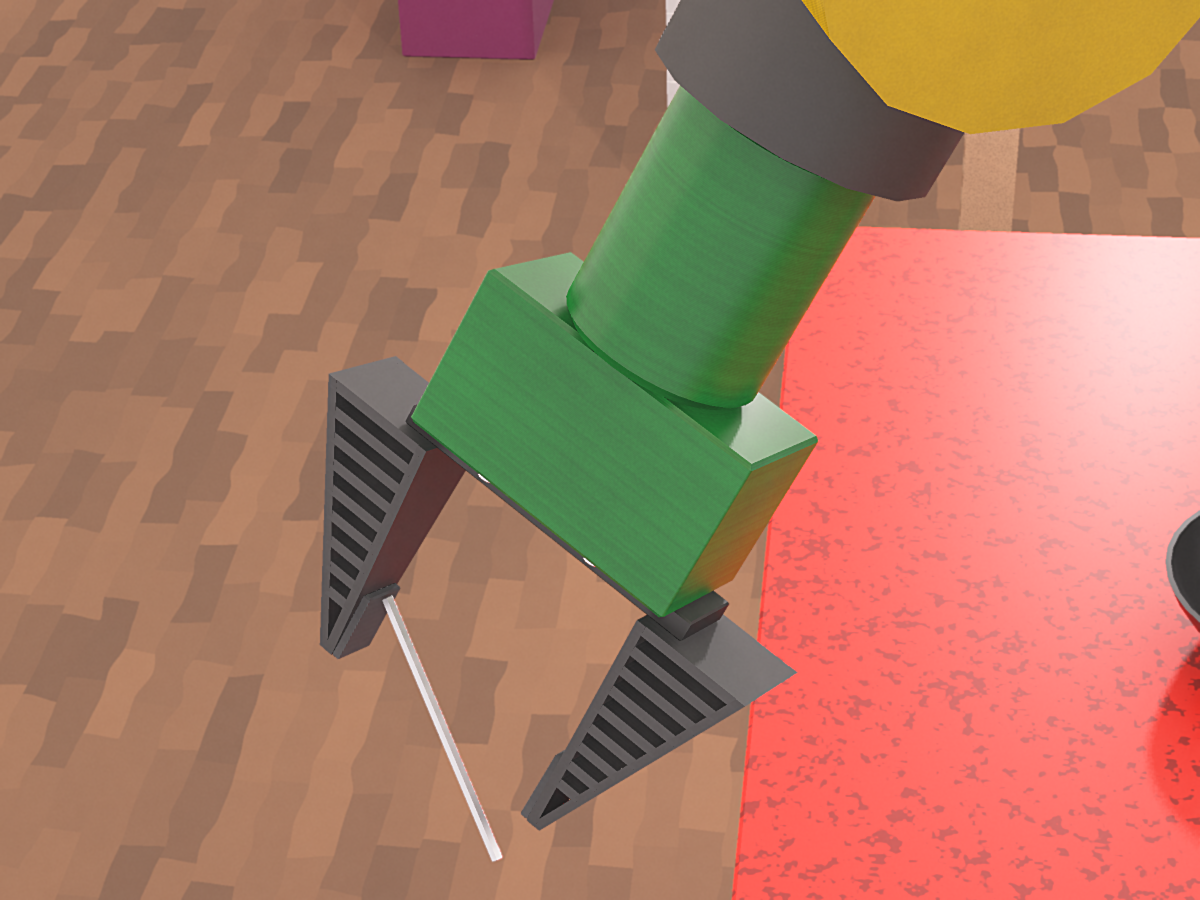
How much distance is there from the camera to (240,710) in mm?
2451

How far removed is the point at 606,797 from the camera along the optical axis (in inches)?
91.65

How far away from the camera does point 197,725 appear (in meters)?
2.433

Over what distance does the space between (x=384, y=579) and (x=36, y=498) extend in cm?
224.3

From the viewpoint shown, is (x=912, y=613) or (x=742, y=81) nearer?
(x=742, y=81)

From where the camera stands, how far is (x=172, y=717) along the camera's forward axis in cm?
244.5

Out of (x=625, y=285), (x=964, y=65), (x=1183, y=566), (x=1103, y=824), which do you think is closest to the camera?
(x=964, y=65)

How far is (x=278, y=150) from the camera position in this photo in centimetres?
349.1

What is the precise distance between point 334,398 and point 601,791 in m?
0.119

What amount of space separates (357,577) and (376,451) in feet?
0.110

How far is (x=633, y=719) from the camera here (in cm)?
57.6

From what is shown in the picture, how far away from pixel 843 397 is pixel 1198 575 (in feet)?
0.870

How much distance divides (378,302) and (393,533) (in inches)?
100.14

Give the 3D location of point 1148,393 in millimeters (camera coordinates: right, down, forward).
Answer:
(327, -34, 1406)

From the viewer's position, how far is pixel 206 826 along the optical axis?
2.309 m

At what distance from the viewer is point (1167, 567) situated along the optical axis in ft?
3.937

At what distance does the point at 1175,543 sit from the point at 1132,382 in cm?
22.0

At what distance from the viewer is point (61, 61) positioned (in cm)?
376.6

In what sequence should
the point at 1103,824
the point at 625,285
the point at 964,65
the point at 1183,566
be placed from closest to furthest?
1. the point at 964,65
2. the point at 625,285
3. the point at 1103,824
4. the point at 1183,566

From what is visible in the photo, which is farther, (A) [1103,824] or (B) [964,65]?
(A) [1103,824]

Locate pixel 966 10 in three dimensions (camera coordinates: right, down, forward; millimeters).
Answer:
(74, -88, 475)

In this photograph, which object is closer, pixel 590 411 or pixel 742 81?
pixel 742 81

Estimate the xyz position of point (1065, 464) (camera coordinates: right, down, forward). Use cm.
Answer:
(26.6, 0.8, 134.8)
